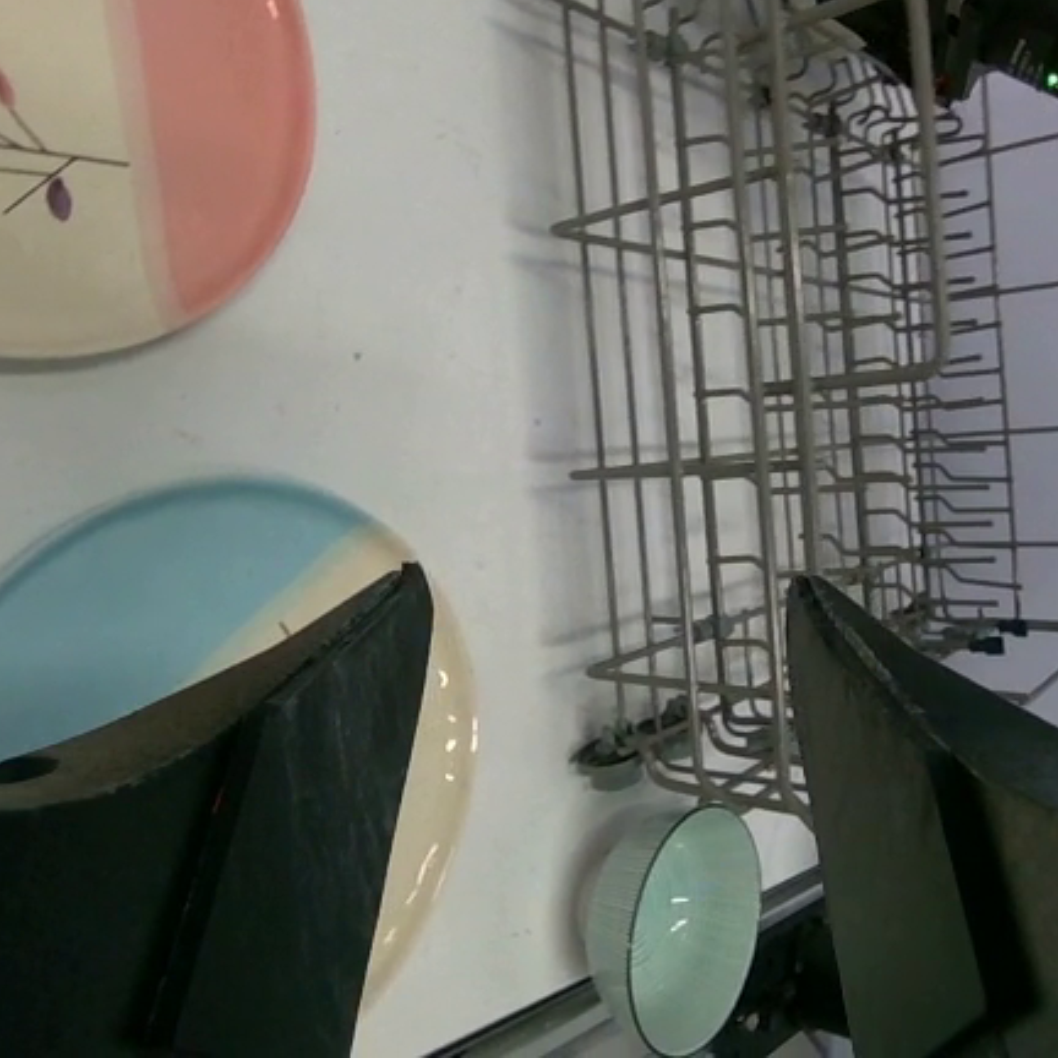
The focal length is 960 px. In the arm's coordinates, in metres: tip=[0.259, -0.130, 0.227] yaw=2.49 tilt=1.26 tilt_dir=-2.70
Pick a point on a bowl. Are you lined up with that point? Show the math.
Bowl: at (672, 924)
Spot straight below the gripper: (34, 587)
Gap right in the image ≈ 0.298 m
Gap up in the image ≈ -0.163 m
Image right, in the arm's axes = (cos(yaw), sin(yaw)) = (cos(2.49), sin(2.49)) = (-0.795, 0.606)
Image up, in the arm's axes = (-sin(yaw), cos(yaw)) = (-0.606, -0.795)
Move = gap right × image right + gap up × image up = 0.298 × (-0.795, 0.606) + (-0.163) × (-0.606, -0.795) = (-0.138, 0.310) m
Goal = tip + move = (0.259, -0.130) + (-0.138, 0.310) = (0.121, 0.180) m
Distance to move = √((-0.138)² + 0.310²) = 0.339 m
Lined up (within 0.02 m)? 0.339 ≥ 0.02, so no
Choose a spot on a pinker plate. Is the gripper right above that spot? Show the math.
Pinker plate: at (89, 77)
Spot straight below the gripper: (34, 587)
Gap right in the image ≈ 0.002 m
Gap up in the image ≈ 0.155 m
Image right, in the arm's axes = (cos(yaw), sin(yaw)) = (cos(2.49), sin(2.49)) = (-0.795, 0.606)
Image up, in the arm's axes = (-sin(yaw), cos(yaw)) = (-0.606, -0.795)
Move = gap right × image right + gap up × image up = 0.002 × (-0.795, 0.606) + 0.155 × (-0.606, -0.795) = (-0.096, -0.122) m
Goal = tip + move = (0.259, -0.130) + (-0.096, -0.122) = (0.163, -0.252) m
Distance to move = √((-0.096)² + (-0.122)²) = 0.155 m
Lined up (within 0.02 m)? 0.155 ≥ 0.02, so no
